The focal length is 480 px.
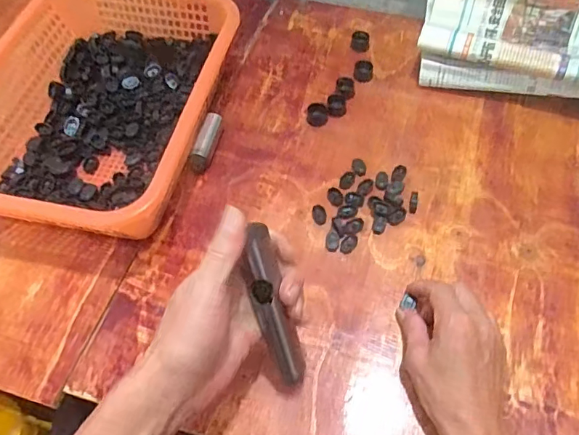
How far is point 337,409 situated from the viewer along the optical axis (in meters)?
0.415

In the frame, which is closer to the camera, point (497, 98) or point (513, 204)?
point (513, 204)

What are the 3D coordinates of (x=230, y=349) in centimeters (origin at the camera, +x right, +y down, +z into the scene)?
(-4.3, 9.7, 35.2)

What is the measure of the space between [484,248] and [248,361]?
10.47 inches

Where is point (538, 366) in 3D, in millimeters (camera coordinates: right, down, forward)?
(226, 135, 418)

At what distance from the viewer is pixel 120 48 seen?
638 mm

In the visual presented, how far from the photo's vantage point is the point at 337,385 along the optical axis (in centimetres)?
42.5

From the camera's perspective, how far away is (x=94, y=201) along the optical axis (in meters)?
0.527

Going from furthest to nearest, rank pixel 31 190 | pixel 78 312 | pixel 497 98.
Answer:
1. pixel 497 98
2. pixel 31 190
3. pixel 78 312

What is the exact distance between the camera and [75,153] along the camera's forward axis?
1.860ft

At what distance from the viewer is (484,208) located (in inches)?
19.90

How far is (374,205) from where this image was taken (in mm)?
514

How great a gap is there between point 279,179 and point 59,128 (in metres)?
0.272

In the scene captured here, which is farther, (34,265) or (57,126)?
(57,126)

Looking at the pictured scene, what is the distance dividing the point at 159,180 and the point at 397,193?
0.250 meters

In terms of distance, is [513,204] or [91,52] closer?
[513,204]

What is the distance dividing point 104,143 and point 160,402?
1.191ft

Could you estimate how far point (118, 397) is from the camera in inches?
12.09

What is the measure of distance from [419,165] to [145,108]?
0.338 m

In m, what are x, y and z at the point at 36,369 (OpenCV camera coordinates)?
(-0.231, 0.139, 0.452)

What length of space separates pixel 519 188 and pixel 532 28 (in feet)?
0.737

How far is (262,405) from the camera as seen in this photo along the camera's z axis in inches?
16.55

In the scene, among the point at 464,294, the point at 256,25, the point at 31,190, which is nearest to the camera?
the point at 464,294
